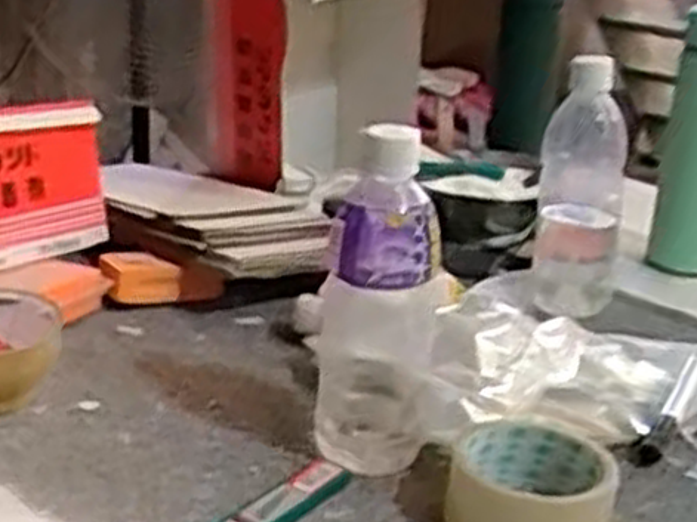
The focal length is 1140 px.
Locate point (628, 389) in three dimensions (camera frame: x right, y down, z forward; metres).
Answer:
(0.186, 0.086, 0.783)

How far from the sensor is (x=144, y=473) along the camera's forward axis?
669 mm

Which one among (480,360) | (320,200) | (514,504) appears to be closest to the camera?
(514,504)

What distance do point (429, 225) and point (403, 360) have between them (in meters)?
0.118

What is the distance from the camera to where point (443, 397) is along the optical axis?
687 millimetres

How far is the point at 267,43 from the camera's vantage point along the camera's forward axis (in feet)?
3.432

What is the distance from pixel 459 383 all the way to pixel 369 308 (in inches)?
5.49

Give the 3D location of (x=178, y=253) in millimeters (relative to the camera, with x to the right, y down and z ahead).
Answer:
(-137, -6, 911)

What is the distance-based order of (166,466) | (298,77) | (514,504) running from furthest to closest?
(298,77), (166,466), (514,504)

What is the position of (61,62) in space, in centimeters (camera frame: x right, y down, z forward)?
(-67.4, -46.8, 264.7)

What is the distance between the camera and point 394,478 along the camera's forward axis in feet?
2.276

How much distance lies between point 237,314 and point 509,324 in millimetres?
216

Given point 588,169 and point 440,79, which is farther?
point 440,79

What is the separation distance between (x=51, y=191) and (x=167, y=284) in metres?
0.127

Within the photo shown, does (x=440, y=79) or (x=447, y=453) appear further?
(x=440, y=79)

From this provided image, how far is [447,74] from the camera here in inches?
47.50

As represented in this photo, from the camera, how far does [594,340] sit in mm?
853

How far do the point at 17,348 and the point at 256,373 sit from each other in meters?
0.171

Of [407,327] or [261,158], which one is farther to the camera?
[261,158]

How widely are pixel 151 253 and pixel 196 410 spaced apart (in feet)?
0.717

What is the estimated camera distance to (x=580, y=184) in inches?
38.59

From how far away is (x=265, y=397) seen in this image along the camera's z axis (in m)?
0.769

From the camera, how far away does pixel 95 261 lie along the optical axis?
91.5cm
